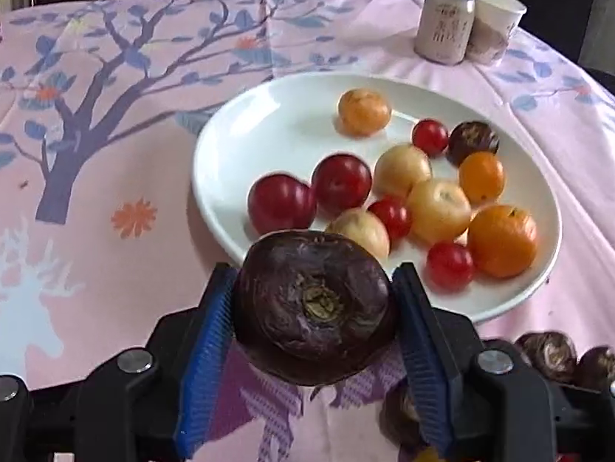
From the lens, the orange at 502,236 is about 25 cm away.
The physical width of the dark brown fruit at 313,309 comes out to 4 cm.
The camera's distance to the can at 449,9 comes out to 49 cm.
